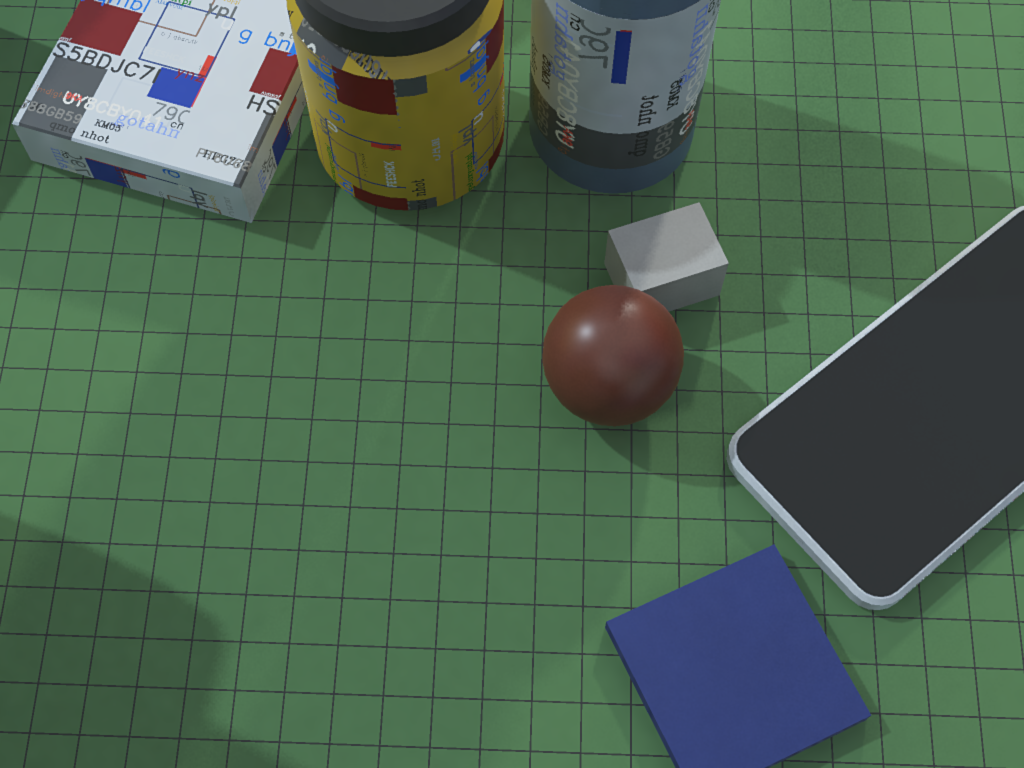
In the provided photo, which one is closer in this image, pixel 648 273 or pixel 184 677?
pixel 184 677

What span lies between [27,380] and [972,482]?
11.61 inches

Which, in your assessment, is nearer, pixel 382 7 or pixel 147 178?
pixel 382 7

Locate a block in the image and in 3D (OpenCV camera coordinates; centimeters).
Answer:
[668,257], at (4.9, -4.0, 45.8)

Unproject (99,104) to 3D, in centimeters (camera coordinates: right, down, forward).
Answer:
(-13.5, -9.2, 47.9)

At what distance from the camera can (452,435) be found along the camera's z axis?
0.455m

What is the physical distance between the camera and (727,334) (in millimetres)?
470

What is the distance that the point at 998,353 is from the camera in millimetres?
458

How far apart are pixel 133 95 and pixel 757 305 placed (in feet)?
0.709

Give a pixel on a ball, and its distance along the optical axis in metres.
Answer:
(613, 355), 0.422 metres

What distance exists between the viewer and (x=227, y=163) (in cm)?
47.0

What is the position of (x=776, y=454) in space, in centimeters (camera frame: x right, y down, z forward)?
(8.0, 2.1, 44.4)

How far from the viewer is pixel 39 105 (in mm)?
479

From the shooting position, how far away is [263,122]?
1.563 feet

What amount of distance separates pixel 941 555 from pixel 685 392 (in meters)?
0.092

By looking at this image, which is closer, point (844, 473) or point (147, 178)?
point (844, 473)

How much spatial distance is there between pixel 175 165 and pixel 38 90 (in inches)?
2.21

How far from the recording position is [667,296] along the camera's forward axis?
46.3 centimetres

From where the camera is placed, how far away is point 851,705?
414 millimetres
